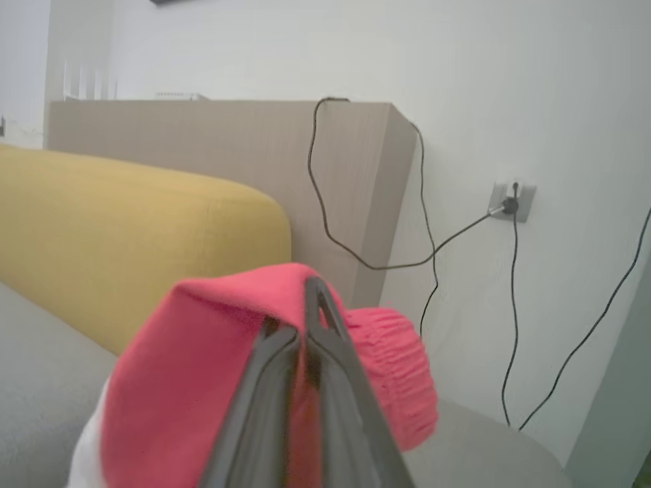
| far object the spot at x=125, y=152 vs the spot at x=390, y=253 | spot at x=125, y=152 |
| the yellow backrest at x=123, y=224 range from camera (centimeters) | 59.4 |
| the spot at x=283, y=71 z distance from camera (centimeters) | 108.1 |
| distance from camera to the spot at x=501, y=402 (centimeters) | 86.7 |
| sensor-to-spot at x=494, y=320 distance (centimeters) | 86.2 |
| viewer distance to the spot at x=288, y=184 (centimeters) | 78.3 |
| distance camera to the spot at x=28, y=166 (centimeters) | 81.6 |
